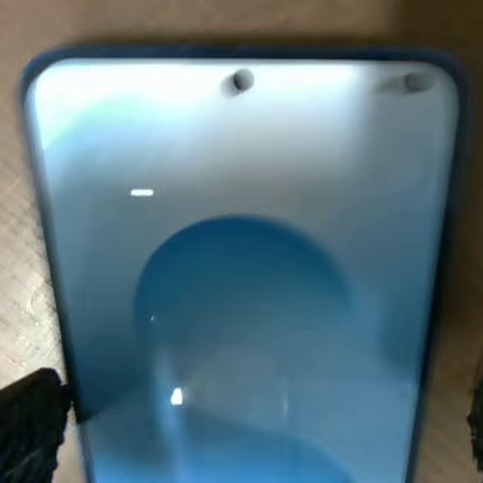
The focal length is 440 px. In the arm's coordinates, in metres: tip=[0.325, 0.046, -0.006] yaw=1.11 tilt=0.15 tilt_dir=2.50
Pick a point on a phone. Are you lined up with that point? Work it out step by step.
Phone: pixel (248, 168)
Going straight down, the gripper lands at: (269, 391)
Error right in the image ≈ -0.004 m
Error up in the image ≈ 0.049 m
Image right, in the arm's axes = (cos(yaw), sin(yaw)) = (cos(1.11), sin(1.11)) = (0.445, 0.896)
Image up, in the arm's axes = (-sin(yaw), cos(yaw)) = (-0.896, 0.445)
Move = error right × image right + error up × image up = -0.004 × (0.445, 0.896) + 0.049 × (-0.896, 0.445) = (-0.046, 0.018) m
Target = tip + move = (0.325, 0.046) + (-0.046, 0.018) = (0.279, 0.064) m
Distance to move = √((-0.046)² + 0.018²) = 0.049 m
Lined up (within 0.02 m)? 0.049 ≥ 0.02, so no
